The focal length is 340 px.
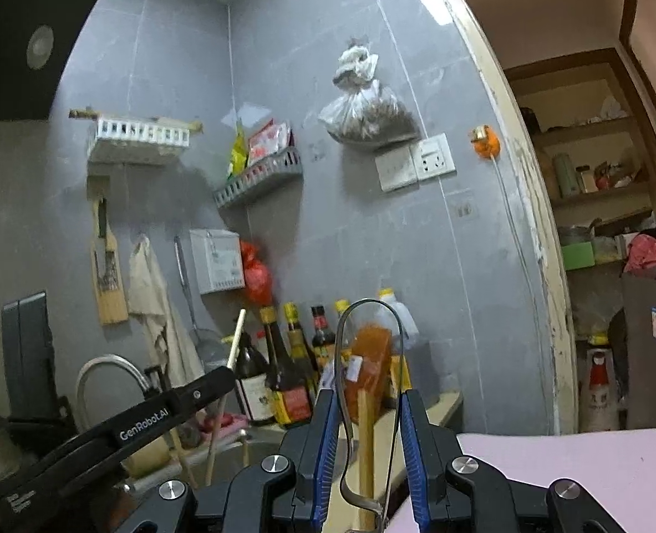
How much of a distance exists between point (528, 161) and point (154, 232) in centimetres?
85.4

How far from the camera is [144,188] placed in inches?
30.33

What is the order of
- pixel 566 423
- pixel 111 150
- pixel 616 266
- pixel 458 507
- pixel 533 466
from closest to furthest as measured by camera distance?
1. pixel 458 507
2. pixel 533 466
3. pixel 566 423
4. pixel 111 150
5. pixel 616 266

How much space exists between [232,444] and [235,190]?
63.6 cm

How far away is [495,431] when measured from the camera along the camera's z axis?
0.610 metres

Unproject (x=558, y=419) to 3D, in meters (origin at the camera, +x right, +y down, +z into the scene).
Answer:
(0.476, 0.306, 0.537)

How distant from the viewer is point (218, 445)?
2.141ft

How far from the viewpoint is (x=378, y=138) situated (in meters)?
0.684

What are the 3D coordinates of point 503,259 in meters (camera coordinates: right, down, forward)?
(0.339, -0.022, 0.604)

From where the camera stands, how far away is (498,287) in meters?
0.611

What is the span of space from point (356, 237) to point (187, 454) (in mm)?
631

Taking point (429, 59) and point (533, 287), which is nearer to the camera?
point (533, 287)

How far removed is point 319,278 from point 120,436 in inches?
30.05

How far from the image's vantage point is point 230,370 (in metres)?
0.229

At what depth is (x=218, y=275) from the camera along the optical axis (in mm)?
820

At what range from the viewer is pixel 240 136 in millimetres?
931

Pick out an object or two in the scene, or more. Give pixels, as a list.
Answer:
- wooden handle (366, 440)
- pink flowered tablecloth (645, 485)
- wire-loop metal peeler (364, 501)

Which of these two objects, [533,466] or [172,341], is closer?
[533,466]
